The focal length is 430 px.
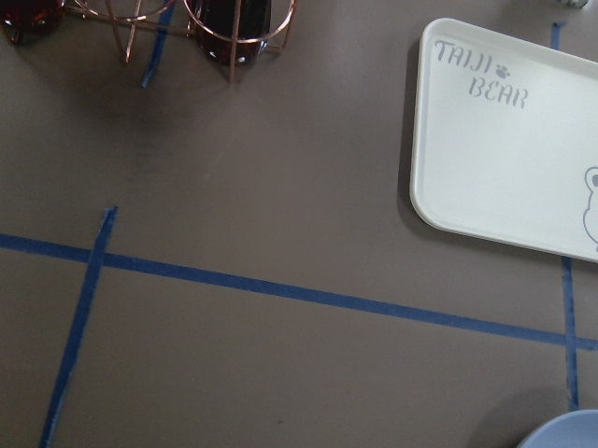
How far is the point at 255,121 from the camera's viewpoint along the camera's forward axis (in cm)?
37.4

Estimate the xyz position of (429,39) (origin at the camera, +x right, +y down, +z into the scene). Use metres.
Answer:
(0.128, -0.184, 0.427)

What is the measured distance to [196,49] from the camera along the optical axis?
38.1 centimetres

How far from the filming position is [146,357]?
0.309 meters

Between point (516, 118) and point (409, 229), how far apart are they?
0.555ft

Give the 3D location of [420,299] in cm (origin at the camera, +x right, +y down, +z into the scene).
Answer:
(10.0, 6.0, 36.2)

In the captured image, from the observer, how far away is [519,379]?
36.0cm

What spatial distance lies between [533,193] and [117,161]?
0.370 meters

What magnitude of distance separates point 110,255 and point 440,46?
1.186ft

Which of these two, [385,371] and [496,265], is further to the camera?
[496,265]

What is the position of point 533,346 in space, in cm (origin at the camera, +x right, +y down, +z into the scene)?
(20.0, 10.3, 37.1)

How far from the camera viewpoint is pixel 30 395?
0.289 m

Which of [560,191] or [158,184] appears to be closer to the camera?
[158,184]

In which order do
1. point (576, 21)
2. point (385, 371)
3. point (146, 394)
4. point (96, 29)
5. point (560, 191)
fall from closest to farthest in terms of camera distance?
1. point (146, 394)
2. point (385, 371)
3. point (96, 29)
4. point (560, 191)
5. point (576, 21)

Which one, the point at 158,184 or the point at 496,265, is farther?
the point at 496,265

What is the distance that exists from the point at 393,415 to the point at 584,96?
0.381 meters

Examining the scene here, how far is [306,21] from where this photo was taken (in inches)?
16.19

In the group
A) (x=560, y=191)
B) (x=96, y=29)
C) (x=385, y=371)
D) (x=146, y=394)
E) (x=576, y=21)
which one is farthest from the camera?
(x=576, y=21)

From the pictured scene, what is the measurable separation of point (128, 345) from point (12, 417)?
83mm

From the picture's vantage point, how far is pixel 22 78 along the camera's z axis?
346mm

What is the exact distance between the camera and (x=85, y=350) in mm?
303

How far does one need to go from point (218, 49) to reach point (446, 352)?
31.4 cm

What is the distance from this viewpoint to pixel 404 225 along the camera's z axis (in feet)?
1.233
